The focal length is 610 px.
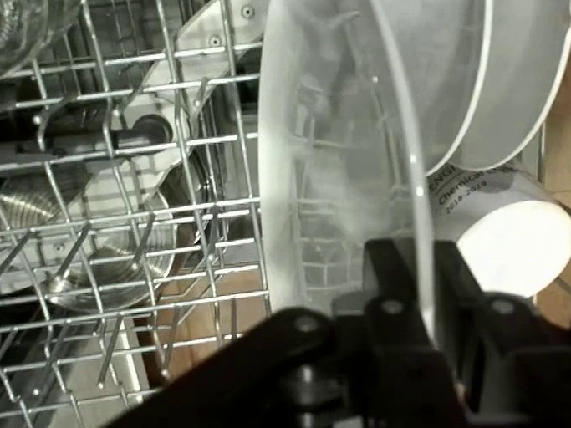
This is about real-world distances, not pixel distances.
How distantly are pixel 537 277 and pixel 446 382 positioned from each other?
30.6 centimetres

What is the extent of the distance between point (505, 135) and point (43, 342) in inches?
16.06

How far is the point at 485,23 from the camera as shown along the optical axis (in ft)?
0.789

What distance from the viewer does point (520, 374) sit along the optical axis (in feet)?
0.331

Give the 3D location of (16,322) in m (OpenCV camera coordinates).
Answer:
(-0.223, 0.090, 0.515)

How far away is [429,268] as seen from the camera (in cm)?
14.3

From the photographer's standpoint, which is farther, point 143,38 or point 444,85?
point 143,38

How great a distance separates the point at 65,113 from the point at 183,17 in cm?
10.9

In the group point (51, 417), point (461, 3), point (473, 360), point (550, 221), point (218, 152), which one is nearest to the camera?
point (473, 360)

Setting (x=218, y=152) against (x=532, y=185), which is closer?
(x=532, y=185)

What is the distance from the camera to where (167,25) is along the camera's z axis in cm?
41.4

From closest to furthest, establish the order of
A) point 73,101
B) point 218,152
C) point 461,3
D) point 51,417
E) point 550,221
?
point 461,3
point 550,221
point 73,101
point 218,152
point 51,417

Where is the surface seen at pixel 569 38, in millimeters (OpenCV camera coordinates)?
(115, -71, 246)

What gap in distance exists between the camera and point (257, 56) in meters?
0.440

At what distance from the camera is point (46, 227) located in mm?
462

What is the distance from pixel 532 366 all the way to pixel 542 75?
20.2 centimetres

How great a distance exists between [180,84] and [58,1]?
14.1 cm

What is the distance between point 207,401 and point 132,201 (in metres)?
0.403

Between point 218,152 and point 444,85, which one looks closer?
point 444,85

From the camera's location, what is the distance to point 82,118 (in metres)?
0.440

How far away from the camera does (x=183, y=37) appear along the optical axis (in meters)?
0.439

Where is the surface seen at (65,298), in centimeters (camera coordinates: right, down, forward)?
(-17.9, 6.9, 50.5)

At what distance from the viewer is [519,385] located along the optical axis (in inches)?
3.98
